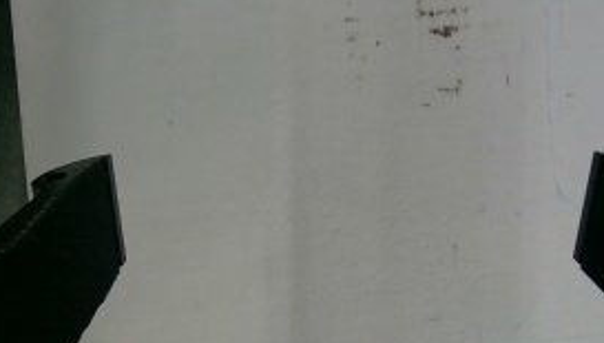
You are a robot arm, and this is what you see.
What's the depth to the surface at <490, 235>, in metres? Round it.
0.29 metres, roughly.
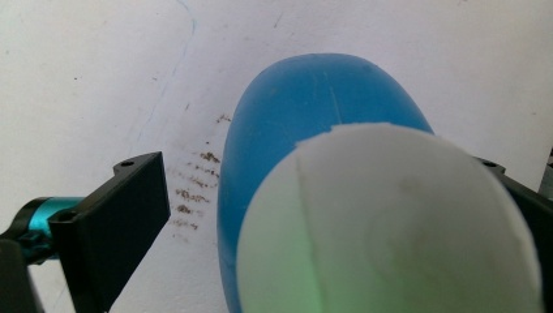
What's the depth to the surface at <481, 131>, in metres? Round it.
0.22 metres, roughly.
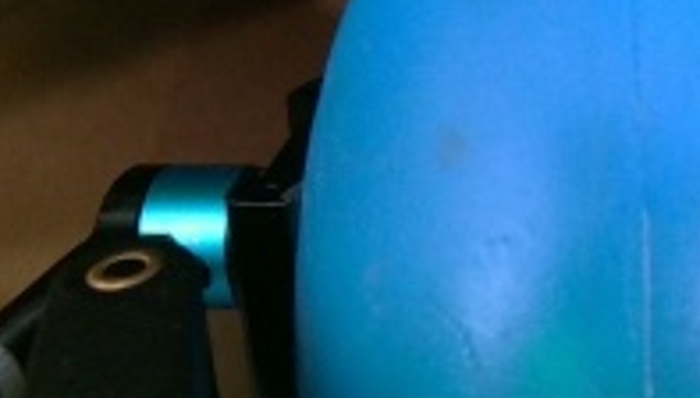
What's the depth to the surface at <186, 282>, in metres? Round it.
0.08 metres, roughly.
